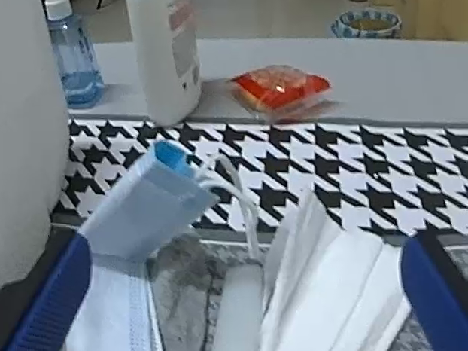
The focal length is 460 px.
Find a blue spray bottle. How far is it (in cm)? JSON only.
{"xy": [71, 52], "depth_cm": 39.7}
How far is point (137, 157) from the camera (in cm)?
35.0
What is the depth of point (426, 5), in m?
1.67
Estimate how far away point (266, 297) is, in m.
0.23
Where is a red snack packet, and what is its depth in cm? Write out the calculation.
Location: (282, 86)
Endpoints: (239, 98), (326, 80)
Apparent span = √((326 − 239)² + (98 − 80)²) = 89 px
Real span ≈ 7.6 cm
Distance = focal length × real span ÷ apparent span = 460 × 7.6 ÷ 89 = 39.3 cm
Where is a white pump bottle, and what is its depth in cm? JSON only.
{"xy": [162, 22], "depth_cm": 33.4}
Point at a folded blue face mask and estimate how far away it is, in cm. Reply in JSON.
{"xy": [124, 278], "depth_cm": 23.2}
